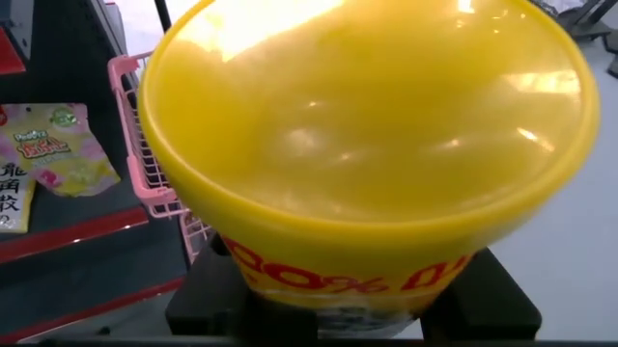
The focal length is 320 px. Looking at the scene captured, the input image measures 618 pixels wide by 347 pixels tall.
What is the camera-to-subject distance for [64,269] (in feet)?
3.105

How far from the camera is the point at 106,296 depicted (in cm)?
93.4

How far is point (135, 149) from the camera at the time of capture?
0.487 m

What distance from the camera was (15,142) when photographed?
0.536 metres

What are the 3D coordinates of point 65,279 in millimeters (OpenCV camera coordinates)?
(-709, 308, 936)

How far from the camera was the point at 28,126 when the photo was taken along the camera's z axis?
527 millimetres

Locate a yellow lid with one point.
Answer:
[366, 125]

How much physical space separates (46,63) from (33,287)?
67.3 cm

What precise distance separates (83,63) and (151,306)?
75.2 cm

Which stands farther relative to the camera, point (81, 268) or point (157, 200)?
point (81, 268)

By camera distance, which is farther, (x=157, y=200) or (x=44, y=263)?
(x=44, y=263)

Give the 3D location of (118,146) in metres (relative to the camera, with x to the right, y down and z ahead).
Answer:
(-0.426, -0.064, 0.720)

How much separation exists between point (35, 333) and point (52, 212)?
50.4 cm

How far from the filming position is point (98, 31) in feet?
1.980

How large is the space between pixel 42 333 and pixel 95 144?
67.8 cm

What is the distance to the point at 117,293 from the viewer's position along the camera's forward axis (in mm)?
940

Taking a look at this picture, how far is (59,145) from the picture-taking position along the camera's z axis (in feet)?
1.805

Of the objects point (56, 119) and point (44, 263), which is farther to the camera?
point (44, 263)
